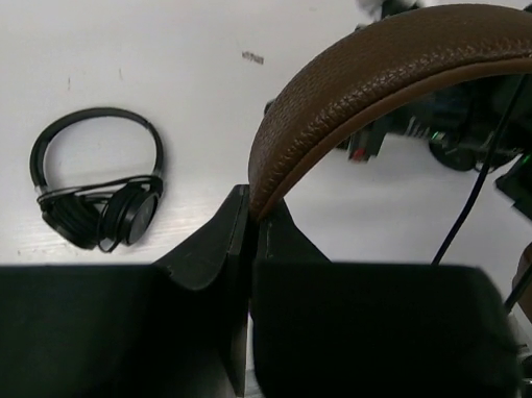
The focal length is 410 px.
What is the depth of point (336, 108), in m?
0.10
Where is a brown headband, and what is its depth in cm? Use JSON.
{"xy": [422, 51], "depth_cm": 9.2}
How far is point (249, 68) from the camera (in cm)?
54.9
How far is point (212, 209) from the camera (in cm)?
50.4
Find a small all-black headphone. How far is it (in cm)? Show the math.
Pixel: (130, 199)
Edges: (32, 179), (163, 179)
Size in the image = 163 - 32 = 131 px
True size ≈ 14.2 cm
Distance = focal length · true size / size in the image = 410 · 14.2 / 131 = 44.4 cm
